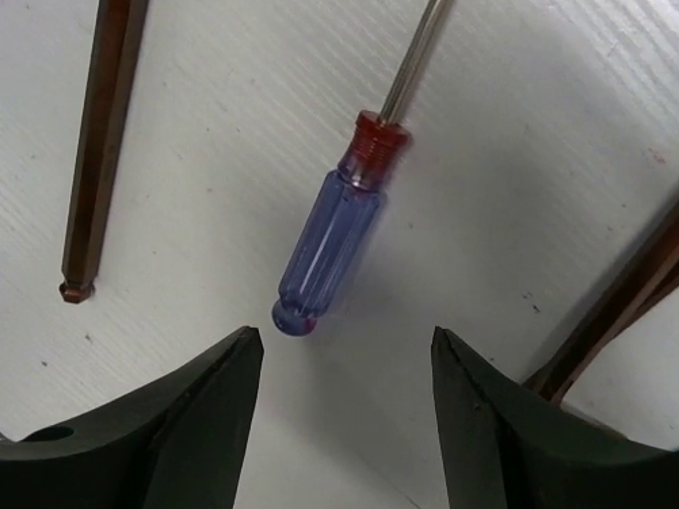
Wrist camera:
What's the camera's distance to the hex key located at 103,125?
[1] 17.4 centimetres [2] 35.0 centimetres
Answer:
[1] 17.4 centimetres
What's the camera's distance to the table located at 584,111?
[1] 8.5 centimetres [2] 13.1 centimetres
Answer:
[2] 13.1 centimetres
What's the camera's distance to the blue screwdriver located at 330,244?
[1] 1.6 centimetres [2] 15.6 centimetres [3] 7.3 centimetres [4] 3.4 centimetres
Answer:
[2] 15.6 centimetres
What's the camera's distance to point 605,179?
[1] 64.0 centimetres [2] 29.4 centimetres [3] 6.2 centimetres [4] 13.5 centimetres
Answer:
[4] 13.5 centimetres
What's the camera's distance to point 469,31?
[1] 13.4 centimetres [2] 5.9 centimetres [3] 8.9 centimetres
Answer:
[1] 13.4 centimetres
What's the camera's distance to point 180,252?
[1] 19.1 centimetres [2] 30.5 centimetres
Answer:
[1] 19.1 centimetres
